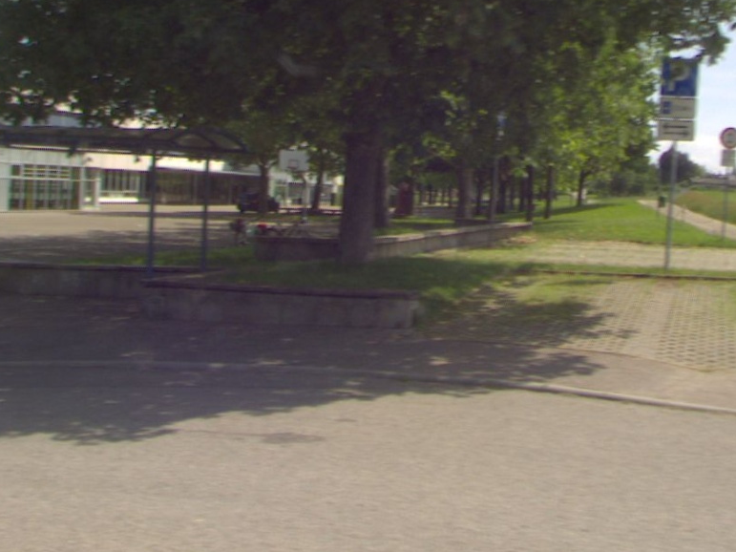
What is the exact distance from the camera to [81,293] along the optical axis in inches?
603

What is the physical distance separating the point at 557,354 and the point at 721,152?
1858 centimetres

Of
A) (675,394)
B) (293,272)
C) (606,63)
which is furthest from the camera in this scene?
(606,63)

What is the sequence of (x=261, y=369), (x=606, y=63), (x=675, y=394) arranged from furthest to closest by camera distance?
(x=606, y=63), (x=261, y=369), (x=675, y=394)

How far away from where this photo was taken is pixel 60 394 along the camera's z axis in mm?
7942

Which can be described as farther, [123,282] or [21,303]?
[123,282]

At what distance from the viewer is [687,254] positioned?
22628mm

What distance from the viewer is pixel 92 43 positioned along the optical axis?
35.0ft

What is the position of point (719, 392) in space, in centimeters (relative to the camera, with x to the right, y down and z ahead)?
(296, 93, 786)

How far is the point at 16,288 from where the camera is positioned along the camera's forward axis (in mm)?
15740

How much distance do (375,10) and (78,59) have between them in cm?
340

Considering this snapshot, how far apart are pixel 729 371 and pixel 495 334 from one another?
8.61 ft

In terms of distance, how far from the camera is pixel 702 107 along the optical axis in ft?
47.9

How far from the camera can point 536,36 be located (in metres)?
11.1

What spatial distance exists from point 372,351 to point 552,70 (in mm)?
5887

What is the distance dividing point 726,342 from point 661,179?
1403 inches

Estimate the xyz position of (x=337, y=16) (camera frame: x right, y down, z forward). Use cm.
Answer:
(-30, -249, 924)

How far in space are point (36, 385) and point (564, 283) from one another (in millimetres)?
8385

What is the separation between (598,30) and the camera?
1196 centimetres

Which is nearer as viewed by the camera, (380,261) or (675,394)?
(675,394)

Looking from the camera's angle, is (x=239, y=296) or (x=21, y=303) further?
(x=21, y=303)

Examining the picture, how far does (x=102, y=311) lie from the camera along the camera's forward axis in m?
13.0

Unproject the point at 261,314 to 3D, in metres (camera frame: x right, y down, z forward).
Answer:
(-1.29, 0.44, 11.47)
